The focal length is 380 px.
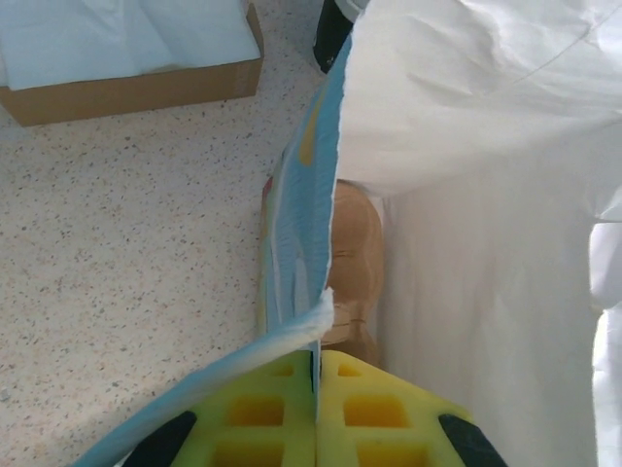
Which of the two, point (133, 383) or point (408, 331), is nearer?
point (408, 331)

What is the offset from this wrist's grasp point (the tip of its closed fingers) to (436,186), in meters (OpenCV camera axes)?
(0.079, -0.064, 0.149)

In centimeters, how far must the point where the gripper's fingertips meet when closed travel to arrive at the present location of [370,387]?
2.5

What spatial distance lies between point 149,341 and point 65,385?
6.5cm

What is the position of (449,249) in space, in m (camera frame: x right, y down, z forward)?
(0.086, 0.010, 0.233)

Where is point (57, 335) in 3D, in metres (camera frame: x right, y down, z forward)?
(-0.196, 0.079, 0.289)

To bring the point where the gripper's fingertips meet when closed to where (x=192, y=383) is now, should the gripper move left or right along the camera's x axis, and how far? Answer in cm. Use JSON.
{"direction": "left", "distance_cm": 2.1}

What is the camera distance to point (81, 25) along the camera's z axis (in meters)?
0.297

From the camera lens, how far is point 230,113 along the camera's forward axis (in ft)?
1.211

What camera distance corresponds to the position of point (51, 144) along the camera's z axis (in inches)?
12.53

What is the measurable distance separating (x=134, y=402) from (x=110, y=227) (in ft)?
0.468

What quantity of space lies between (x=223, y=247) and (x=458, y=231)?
201 mm

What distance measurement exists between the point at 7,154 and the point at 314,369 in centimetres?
35.5

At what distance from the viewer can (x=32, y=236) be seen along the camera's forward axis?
0.299 meters

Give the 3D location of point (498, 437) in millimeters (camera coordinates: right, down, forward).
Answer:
(92, 100, 183)

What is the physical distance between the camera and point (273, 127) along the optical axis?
0.378 meters

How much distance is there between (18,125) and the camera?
31.5 centimetres

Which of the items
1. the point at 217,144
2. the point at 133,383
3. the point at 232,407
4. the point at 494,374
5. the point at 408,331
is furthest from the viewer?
the point at 217,144

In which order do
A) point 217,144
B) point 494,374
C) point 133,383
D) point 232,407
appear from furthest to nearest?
point 217,144 → point 133,383 → point 494,374 → point 232,407

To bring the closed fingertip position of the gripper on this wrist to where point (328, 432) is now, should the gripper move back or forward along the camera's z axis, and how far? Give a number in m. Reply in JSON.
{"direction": "back", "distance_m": 0.035}

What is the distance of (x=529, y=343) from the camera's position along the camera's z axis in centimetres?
17.4

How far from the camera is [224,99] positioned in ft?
1.214

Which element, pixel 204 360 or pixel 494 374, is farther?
pixel 204 360

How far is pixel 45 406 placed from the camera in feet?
0.910

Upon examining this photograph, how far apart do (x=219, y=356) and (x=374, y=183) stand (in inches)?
7.54

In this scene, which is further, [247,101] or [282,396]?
[247,101]

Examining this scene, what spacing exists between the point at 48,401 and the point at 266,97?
0.320 m
